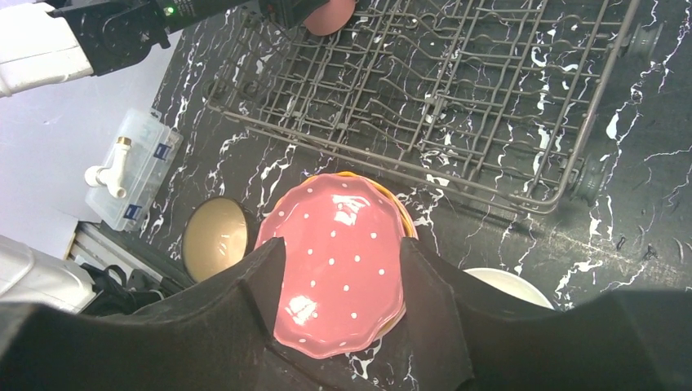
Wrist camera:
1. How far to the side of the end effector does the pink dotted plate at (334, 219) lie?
Left: 0.009 metres.
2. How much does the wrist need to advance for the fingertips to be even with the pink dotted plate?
About 0.162 metres.
